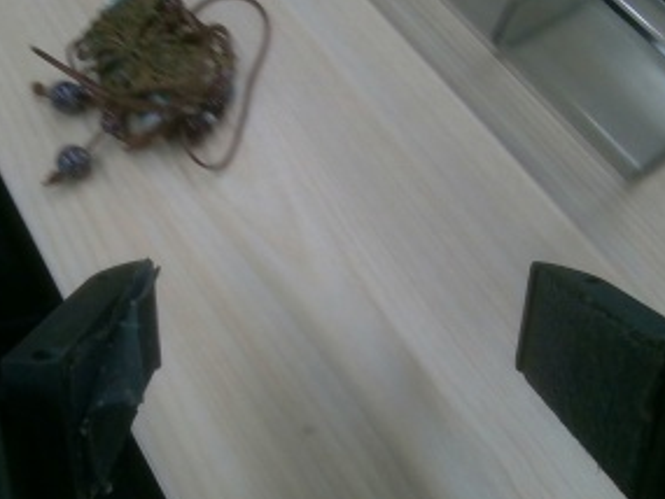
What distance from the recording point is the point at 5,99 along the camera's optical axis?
0.155 metres

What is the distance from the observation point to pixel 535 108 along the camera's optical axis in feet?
0.562

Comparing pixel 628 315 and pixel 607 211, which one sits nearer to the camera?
pixel 628 315

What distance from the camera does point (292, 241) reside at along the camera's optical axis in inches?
5.80

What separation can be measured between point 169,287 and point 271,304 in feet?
0.096

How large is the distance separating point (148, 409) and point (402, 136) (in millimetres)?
110

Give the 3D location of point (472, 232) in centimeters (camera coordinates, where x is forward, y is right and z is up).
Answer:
(15.4, 4.1, 0.5)

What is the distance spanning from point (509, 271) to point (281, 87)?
0.300 ft

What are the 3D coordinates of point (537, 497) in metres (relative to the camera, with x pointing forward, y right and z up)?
(0.131, 0.051, -0.063)

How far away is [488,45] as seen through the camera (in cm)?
17.8

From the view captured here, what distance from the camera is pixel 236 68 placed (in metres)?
0.167

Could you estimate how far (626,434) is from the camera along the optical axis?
74 millimetres

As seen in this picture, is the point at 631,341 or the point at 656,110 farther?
the point at 656,110

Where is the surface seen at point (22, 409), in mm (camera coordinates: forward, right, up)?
(59, -39, -20)

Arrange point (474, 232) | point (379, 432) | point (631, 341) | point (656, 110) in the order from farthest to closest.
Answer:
point (656, 110) > point (474, 232) > point (379, 432) > point (631, 341)

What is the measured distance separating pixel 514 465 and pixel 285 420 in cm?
6.0

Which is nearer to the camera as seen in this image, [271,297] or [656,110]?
[271,297]

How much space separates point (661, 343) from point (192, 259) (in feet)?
0.364

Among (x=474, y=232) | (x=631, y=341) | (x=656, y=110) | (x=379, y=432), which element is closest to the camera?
(x=631, y=341)

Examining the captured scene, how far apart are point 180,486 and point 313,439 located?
35 millimetres

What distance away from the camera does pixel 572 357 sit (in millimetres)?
86

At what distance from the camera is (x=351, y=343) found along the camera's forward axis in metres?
0.139

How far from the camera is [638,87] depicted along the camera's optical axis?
177 millimetres
